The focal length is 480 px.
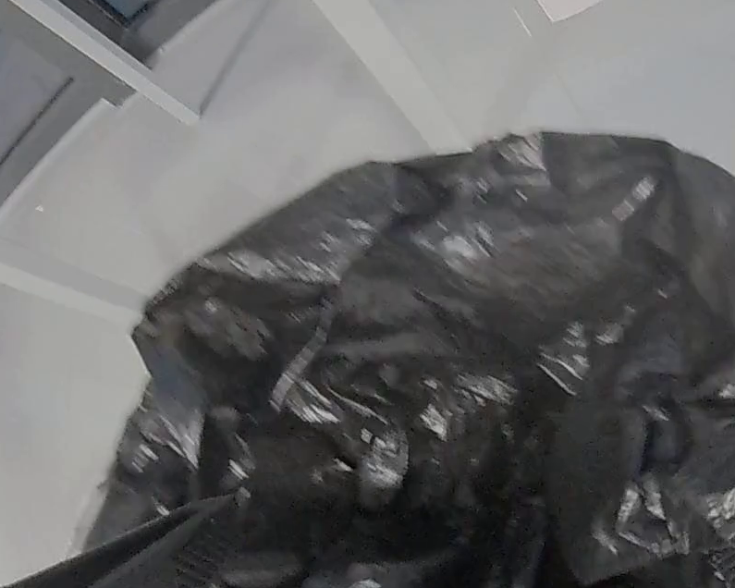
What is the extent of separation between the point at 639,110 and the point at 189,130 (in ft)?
2.037

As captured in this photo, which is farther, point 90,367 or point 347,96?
point 90,367

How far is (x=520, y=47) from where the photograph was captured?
41.2 centimetres

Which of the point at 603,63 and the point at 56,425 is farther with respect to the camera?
the point at 56,425

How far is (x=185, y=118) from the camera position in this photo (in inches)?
27.15

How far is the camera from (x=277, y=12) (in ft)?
2.244

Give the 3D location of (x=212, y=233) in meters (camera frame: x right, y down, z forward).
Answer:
(-0.194, -0.073, 0.587)

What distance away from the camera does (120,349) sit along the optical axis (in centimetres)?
63.7

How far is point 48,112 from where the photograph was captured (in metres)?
0.960

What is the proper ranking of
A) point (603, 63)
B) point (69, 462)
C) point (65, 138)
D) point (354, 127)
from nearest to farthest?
point (603, 63) → point (354, 127) → point (69, 462) → point (65, 138)

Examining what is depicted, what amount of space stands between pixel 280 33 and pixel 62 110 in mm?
631

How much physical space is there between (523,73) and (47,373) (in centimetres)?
83.6

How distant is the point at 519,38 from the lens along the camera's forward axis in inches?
16.43

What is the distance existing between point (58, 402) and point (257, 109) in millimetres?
542

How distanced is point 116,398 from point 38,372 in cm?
28.1

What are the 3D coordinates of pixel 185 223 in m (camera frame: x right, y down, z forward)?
(-0.242, -0.090, 0.621)

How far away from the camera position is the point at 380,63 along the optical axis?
0.859ft

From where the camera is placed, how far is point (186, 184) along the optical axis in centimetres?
64.8

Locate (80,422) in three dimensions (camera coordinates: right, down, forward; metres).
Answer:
(-0.423, 0.186, 0.653)

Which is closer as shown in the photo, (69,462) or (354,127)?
(354,127)

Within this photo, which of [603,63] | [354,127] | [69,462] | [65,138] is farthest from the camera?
[65,138]

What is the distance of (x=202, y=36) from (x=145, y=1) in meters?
0.193

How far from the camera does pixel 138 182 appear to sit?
732 millimetres
